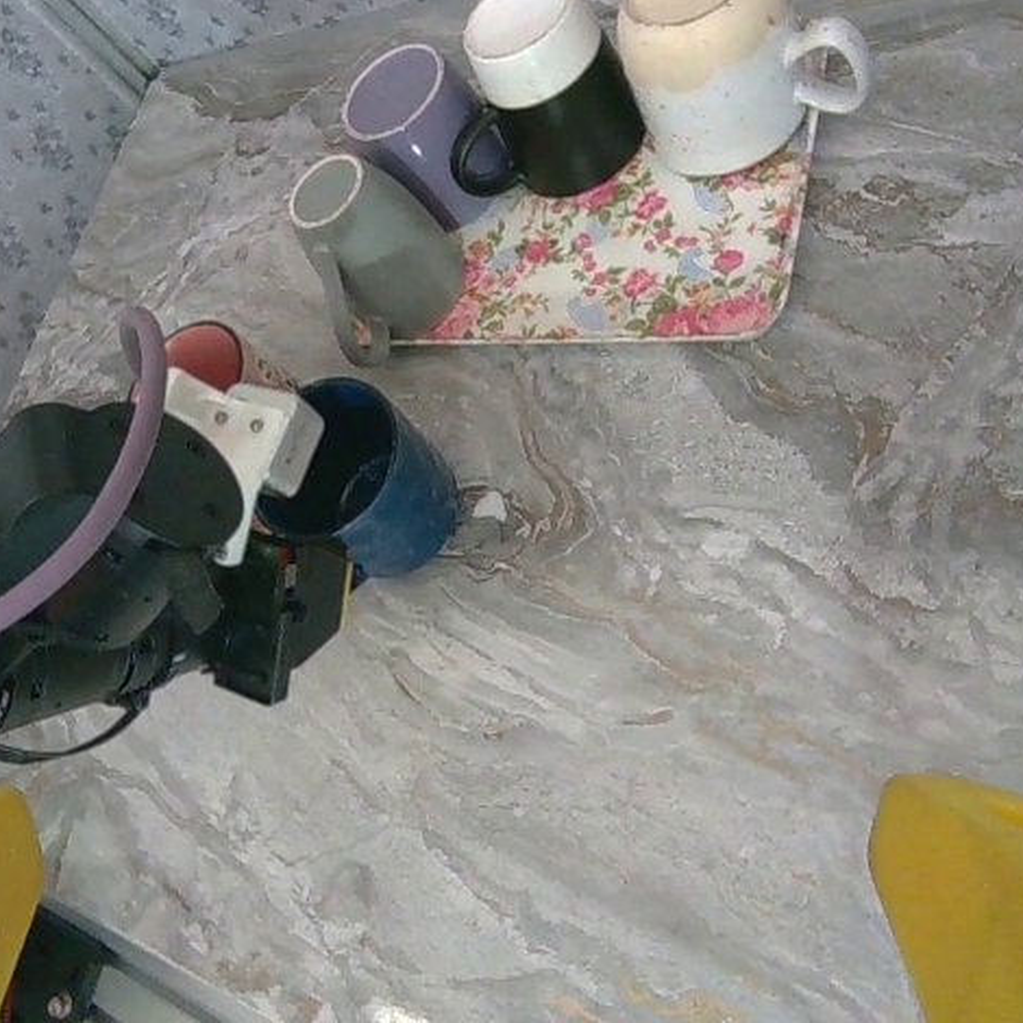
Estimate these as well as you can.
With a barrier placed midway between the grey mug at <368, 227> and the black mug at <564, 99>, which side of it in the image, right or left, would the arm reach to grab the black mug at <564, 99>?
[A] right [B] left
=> [A]
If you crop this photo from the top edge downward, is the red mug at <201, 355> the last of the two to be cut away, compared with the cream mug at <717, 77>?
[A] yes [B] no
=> [A]
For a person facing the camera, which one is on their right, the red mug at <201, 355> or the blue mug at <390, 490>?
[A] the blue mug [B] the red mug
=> [B]
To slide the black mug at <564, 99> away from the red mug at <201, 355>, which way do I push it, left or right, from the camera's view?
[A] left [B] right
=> [B]
